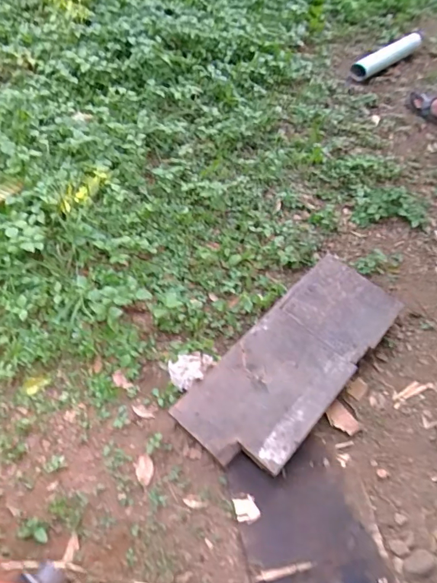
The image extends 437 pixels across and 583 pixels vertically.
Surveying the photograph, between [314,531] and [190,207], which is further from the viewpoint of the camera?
[190,207]

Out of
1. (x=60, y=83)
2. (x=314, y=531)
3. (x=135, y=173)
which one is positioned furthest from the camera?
(x=60, y=83)

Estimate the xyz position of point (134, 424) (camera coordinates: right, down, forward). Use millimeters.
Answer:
(-202, 321, 1018)

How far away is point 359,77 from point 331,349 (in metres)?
1.03

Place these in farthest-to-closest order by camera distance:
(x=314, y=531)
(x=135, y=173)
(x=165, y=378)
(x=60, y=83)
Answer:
(x=60, y=83), (x=135, y=173), (x=165, y=378), (x=314, y=531)

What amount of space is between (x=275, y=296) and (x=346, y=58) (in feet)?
3.29

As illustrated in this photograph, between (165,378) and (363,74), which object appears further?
(363,74)

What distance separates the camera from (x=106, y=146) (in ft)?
4.51

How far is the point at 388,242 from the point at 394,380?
1.492ft

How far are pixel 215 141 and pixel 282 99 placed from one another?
1.004 feet

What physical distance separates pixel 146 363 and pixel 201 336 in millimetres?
164

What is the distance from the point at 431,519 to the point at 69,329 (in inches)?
38.27

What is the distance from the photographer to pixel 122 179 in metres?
1.37

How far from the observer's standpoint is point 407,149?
4.833 ft

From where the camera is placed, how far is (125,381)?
1.07m

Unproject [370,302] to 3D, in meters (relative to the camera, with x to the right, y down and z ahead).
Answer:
(0.422, 0.030, 1.170)

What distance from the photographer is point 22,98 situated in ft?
4.59

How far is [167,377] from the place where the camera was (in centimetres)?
111.1

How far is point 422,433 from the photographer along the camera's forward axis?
1.05 m

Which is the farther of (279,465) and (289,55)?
(289,55)

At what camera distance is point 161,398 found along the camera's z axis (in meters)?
1.06

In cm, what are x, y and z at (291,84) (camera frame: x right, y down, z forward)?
(26.2, -74.8, 152.7)

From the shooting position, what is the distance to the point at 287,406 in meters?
1.00
